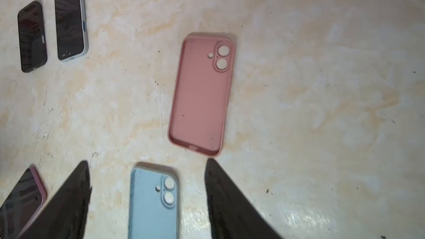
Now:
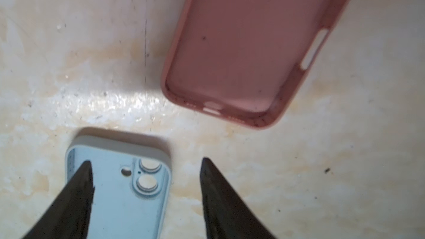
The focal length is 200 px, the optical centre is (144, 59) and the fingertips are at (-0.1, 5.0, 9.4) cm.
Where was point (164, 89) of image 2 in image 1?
[170, 139]
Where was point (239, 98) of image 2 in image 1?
[203, 143]
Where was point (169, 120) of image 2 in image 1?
[175, 157]
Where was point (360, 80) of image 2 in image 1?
[259, 131]
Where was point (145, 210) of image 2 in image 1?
[169, 219]
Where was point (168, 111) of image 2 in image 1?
[174, 152]
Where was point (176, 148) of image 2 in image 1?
[180, 174]
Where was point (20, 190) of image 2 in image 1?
[108, 203]
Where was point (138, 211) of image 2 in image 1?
[165, 219]
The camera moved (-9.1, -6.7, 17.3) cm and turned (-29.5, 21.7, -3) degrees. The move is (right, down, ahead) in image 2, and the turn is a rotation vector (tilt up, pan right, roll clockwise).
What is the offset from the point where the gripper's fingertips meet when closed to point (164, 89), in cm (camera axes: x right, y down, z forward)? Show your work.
Match in image 1: (170, 139)
Lens distortion: small
With the camera's turn undone = (170, 139) rotated by (29.5, -21.7, 3) degrees = (91, 31)
Shift in x = 91 - 164 = -73 px
Pixels from centre = 91 - 144 = -53 px
Depth = (focal length * move right - pixels from centre * move ahead) / shift = (200 * (-9.1) - (-53) * 17.3) / (-73) = (-1820 - (-916.9)) / (-73) = -903.1 / (-73) = 12.4 cm
Right of the camera: about 1.2 cm
Down from the camera: about 1.7 cm
Offset = (right, down, depth) - fingertips = (1.2, 1.7, 12.4) - (-0.1, 5.0, 9.4) = (1.3, -3.3, 3.0) cm
If I closed now, would that point be between the fingertips? no
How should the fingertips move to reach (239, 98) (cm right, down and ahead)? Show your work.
Match in image 1: (203, 143)
Lens distortion: small
With the camera's turn undone = (203, 143) rotated by (29.5, -21.7, 3) degrees = (121, 34)
Shift in x = 121 - 239 = -118 px
Pixels from centre = 121 - 144 = -23 px
Depth = (focal length * move right - pixels from centre * move ahead) / shift = (200 * (-9.1) - (-23) * 17.3) / (-118) = (-1820 - (-397.9)) / (-118) = -1422.1 / (-118) = 12.1 cm
Right of the camera = (x - centre x) * depth / focal length = (239 - 144) * 12.1 / 200 = 5.7 cm
Down from the camera = (y - centre y) * depth / focal length = (98 - 59) * 12.1 / 200 = 2.4 cm
Offset = (right, down, depth) - fingertips = (5.7, 2.4, 12.1) - (-0.1, 5.0, 9.4) = (5.8, -2.6, 2.7) cm
If I closed now, would that point be between the fingertips? no
